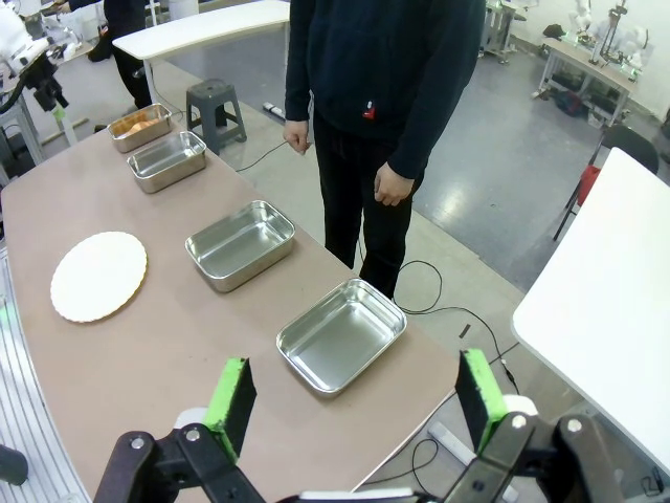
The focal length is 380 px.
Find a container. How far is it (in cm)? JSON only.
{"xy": [352, 325], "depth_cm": 62.6}
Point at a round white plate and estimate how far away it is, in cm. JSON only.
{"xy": [96, 278], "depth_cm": 64.7}
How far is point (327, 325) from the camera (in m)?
0.622
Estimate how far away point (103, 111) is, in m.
2.581
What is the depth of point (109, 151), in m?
0.933
